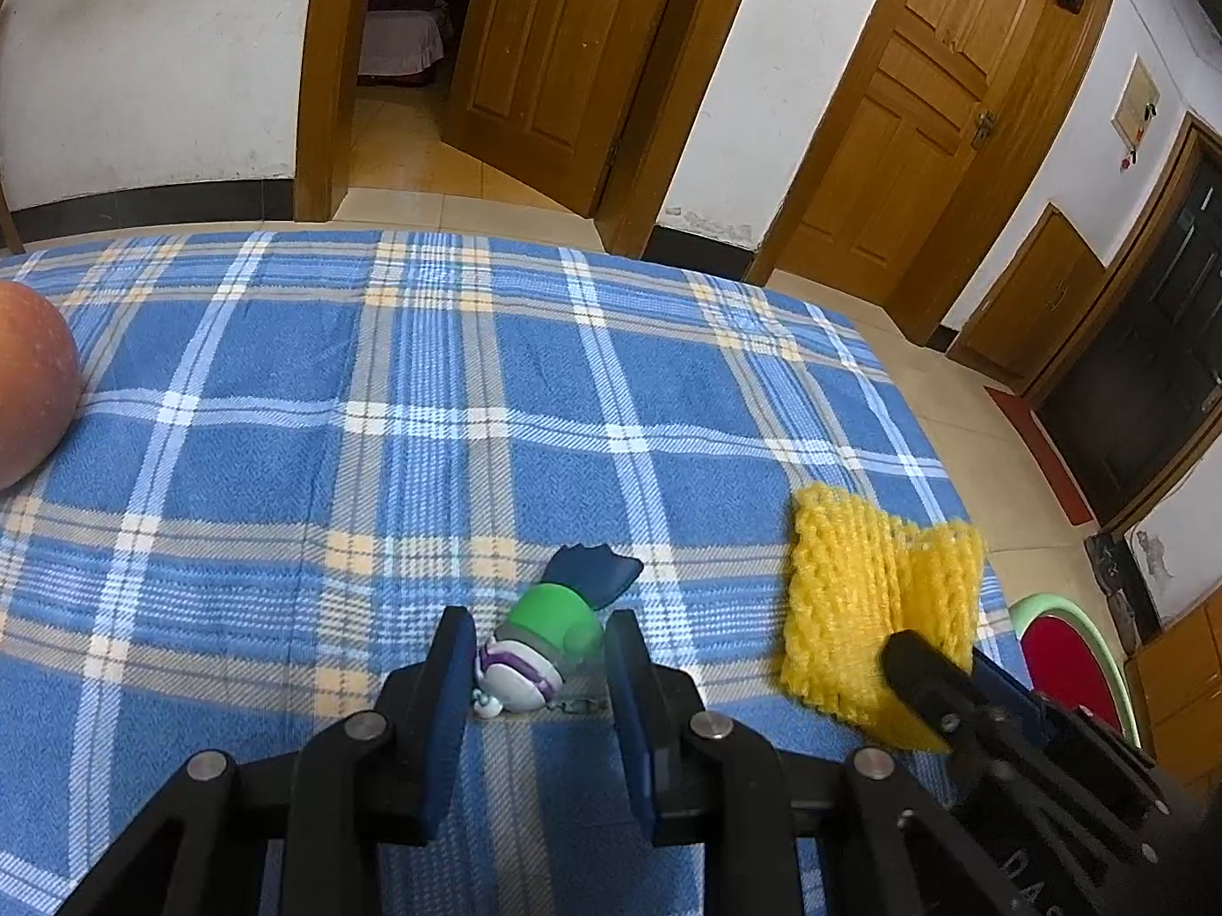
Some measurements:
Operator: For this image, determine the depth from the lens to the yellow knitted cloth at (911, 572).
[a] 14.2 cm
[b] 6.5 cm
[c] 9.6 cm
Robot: a
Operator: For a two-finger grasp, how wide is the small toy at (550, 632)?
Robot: 2.0 cm
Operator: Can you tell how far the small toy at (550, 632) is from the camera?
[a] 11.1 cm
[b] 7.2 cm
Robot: a
